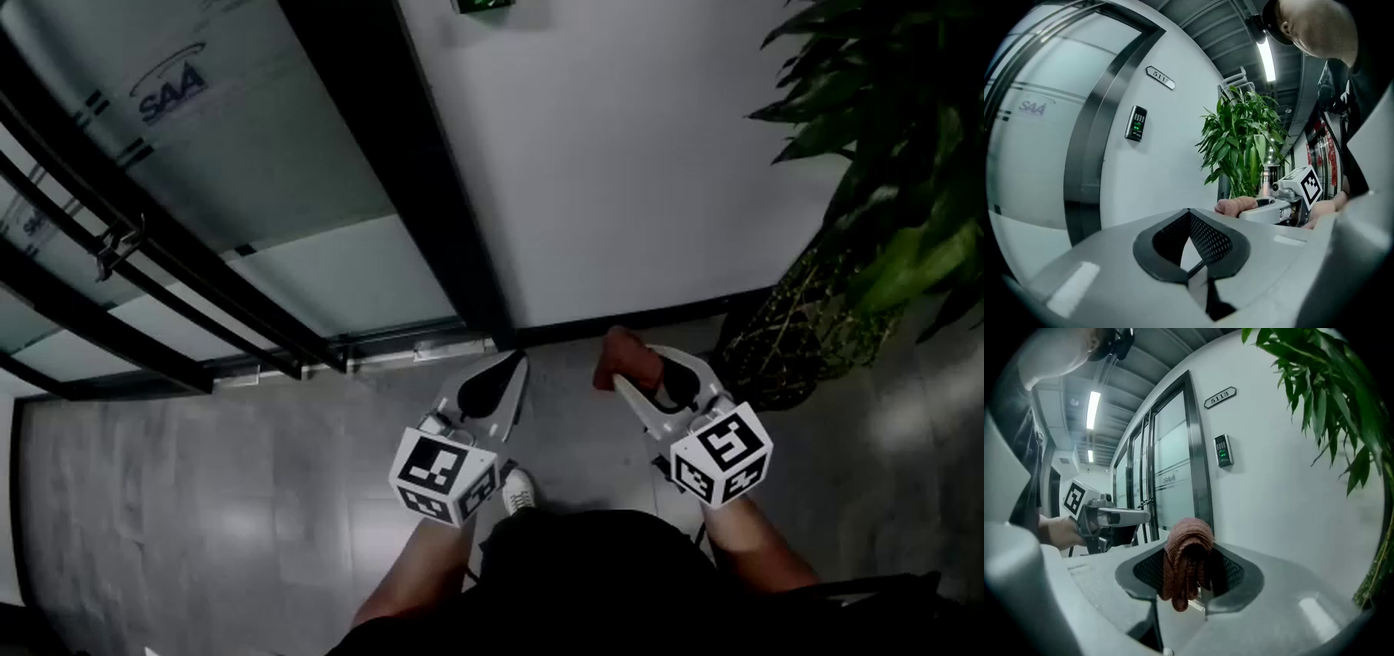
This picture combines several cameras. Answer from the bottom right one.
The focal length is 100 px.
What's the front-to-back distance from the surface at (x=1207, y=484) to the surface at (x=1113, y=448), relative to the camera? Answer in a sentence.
From the viewpoint, the surface at (x=1113, y=448) is farther than the surface at (x=1207, y=484) by approximately 256.7 cm.
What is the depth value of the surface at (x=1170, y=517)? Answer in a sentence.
The surface at (x=1170, y=517) appears at a camera distance of 94.0 cm.
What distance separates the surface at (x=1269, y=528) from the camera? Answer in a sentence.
Looking through the camera, the surface at (x=1269, y=528) is about 36.5 cm away.
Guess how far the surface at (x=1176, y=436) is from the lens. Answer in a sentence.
The camera sees the surface at (x=1176, y=436) at a depth of 91.4 cm.
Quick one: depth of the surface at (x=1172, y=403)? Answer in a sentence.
Relative to the camera, the surface at (x=1172, y=403) sits at a depth of 99.6 cm.
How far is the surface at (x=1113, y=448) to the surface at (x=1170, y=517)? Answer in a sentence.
Measured point to point, the surface at (x=1113, y=448) and the surface at (x=1170, y=517) are 417.3 cm apart.
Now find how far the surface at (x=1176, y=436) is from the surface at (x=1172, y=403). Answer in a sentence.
The surface at (x=1172, y=403) and the surface at (x=1176, y=436) sit about 58.0 cm from each other.
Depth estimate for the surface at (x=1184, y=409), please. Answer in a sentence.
The range from the camera to the surface at (x=1184, y=409) is 84.2 cm.
